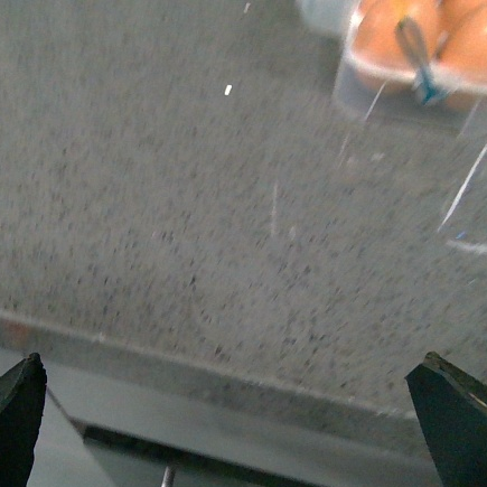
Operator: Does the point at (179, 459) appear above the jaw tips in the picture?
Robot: Nope.
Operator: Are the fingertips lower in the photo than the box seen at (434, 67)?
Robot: Yep.
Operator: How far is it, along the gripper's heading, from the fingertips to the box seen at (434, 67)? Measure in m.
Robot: 0.181
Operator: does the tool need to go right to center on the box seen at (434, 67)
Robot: Yep.
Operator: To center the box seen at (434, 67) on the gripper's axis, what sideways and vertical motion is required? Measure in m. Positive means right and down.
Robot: 0.123, -0.047
